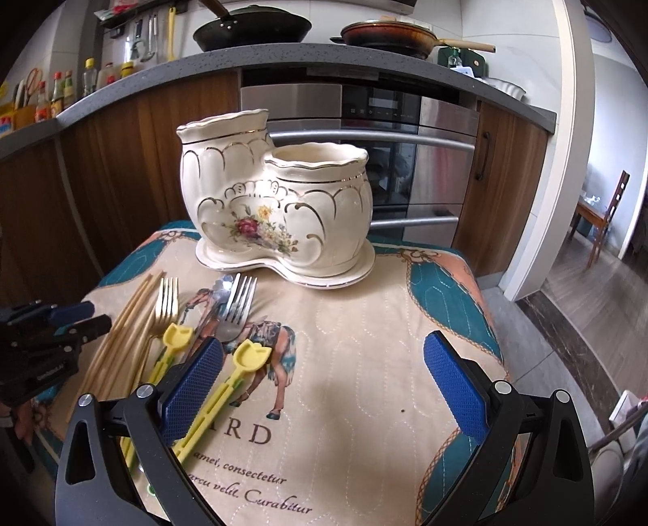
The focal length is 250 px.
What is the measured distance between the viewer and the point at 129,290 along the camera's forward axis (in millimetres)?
215

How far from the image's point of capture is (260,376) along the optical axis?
15.5cm

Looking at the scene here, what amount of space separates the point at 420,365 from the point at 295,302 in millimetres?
114

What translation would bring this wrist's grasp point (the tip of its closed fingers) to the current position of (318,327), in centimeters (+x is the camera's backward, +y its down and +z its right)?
(-6.1, 1.0, -0.6)

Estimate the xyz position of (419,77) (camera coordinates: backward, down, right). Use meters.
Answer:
(-0.406, -0.422, 0.213)

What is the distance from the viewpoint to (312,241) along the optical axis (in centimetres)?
17.7

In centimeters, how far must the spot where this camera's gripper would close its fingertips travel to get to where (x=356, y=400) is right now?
5.3

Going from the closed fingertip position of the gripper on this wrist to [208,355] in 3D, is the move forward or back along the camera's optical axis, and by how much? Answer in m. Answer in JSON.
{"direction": "back", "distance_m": 0.037}

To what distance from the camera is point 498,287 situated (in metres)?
0.97

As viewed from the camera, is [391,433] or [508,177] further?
[508,177]

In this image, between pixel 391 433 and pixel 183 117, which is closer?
pixel 391 433

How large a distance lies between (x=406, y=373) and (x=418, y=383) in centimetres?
1.2

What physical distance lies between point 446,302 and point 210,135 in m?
0.24

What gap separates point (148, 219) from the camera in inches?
18.00

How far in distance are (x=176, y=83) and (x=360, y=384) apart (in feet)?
1.79

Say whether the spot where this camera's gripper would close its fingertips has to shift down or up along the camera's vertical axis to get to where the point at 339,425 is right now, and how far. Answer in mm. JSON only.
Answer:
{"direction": "down", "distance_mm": 58}

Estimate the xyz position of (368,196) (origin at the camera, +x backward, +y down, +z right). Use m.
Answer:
(-0.185, -0.055, 0.034)

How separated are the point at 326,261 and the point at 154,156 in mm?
454

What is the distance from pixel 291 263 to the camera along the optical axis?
0.20 metres

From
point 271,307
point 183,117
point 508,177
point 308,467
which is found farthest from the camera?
point 508,177

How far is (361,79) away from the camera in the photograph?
48.2cm

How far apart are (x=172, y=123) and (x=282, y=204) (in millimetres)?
404

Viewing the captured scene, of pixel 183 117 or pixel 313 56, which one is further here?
pixel 183 117

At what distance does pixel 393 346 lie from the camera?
174 mm

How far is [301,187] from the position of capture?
16.0 centimetres

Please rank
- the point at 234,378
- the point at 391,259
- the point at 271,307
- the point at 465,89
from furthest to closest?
the point at 465,89, the point at 391,259, the point at 271,307, the point at 234,378

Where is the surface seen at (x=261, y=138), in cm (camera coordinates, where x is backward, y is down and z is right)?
(-17.5, -10.3, -5.0)
